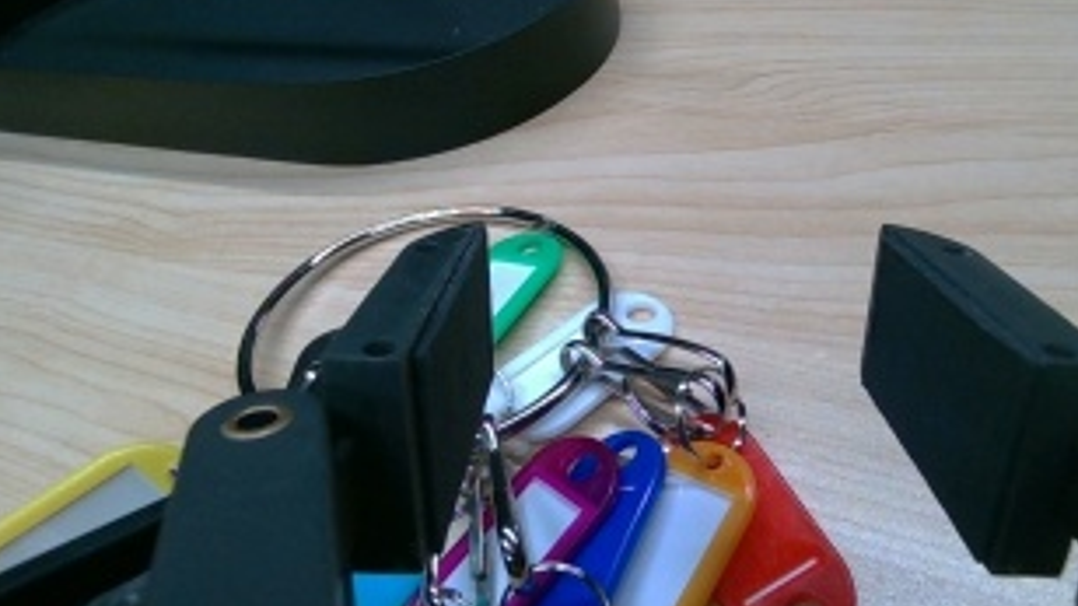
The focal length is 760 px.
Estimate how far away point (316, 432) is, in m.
0.068
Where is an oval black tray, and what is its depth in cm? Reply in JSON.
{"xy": [180, 26], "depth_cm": 33.0}
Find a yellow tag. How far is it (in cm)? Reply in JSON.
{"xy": [705, 506], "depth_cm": 13.0}
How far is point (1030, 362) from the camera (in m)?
0.068
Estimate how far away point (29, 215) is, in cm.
23.9
